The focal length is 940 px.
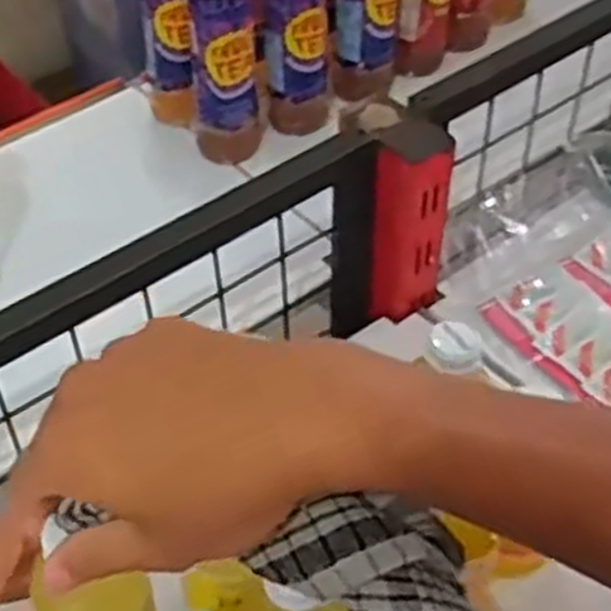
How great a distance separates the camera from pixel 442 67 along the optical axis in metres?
0.897

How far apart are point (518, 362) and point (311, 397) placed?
0.366 metres

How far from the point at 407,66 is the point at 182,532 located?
2.043 ft

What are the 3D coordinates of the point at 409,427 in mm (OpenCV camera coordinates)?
(32, 38, 303)

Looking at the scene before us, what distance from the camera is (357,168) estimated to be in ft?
1.936

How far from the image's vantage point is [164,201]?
2.514 feet

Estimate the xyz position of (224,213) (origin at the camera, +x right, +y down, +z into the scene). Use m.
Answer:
(-0.048, -0.053, 0.537)

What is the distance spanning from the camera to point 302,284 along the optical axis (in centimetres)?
70.6

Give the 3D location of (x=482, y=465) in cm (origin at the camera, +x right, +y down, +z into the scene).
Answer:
(5.5, 5.0, 30.8)

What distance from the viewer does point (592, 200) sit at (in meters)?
0.729

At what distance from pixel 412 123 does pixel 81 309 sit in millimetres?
243

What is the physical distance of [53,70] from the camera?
2.568 metres

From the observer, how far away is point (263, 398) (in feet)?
0.964

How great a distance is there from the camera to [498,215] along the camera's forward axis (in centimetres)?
69.1

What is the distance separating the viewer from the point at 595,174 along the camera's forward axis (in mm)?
733

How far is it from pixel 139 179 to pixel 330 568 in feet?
1.680

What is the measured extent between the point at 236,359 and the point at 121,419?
42 millimetres
